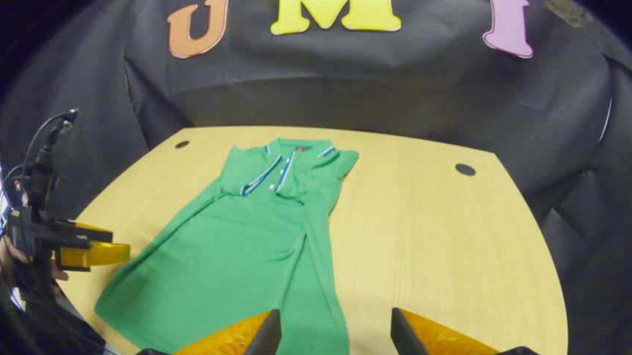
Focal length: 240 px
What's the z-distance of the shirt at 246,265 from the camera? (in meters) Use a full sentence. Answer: Measured from the camera, the shirt at 246,265 is 0.299 m away.
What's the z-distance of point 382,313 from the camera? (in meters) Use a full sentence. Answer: Measured from the camera, point 382,313 is 0.227 m away.
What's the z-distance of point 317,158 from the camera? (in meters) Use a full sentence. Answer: Measured from the camera, point 317,158 is 0.534 m away.
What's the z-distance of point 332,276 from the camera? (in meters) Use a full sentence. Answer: Measured from the camera, point 332,276 is 0.279 m away.
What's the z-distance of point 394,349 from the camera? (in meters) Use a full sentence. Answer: Measured from the camera, point 394,349 is 0.182 m away.
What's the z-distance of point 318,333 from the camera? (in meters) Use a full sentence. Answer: Measured from the camera, point 318,333 is 0.209 m away.
